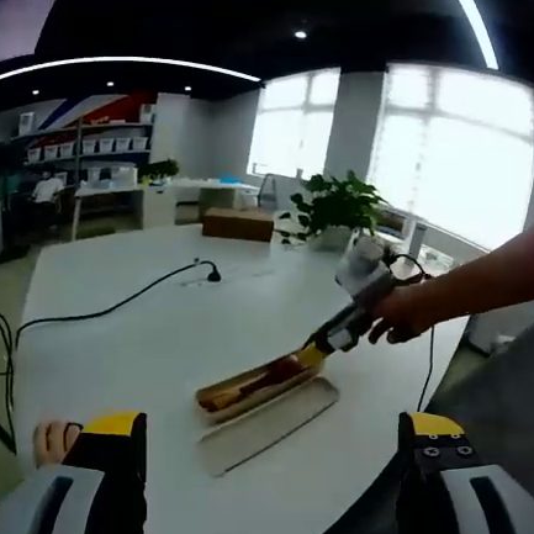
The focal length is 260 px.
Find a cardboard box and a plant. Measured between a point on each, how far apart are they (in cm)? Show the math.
Cardboard box: pixel (250, 225), depth ~ 106.1 cm
Plant: pixel (347, 201), depth ~ 104.0 cm
Offset in the image plane ~ 42.2 cm
Depth offset = 106.1 - 104.0 = 2.1 cm
Straight-line distance = sqrt(offset in the image plane**2 + depth offset**2) = sqrt(42.2**2 + 2.1**2) = 42.3 cm
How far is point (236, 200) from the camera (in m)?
3.445
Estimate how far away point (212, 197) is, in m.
3.511
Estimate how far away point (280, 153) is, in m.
3.689
